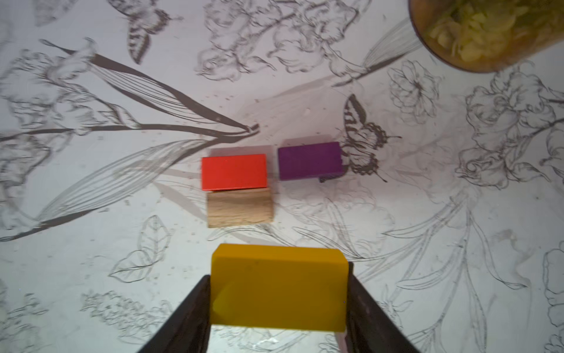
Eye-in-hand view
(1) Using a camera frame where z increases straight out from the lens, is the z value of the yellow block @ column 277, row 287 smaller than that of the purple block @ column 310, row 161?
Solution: yes
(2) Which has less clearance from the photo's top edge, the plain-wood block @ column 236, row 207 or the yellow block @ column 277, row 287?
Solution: the plain-wood block
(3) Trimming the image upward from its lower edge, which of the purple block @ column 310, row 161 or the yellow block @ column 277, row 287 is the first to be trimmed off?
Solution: the yellow block
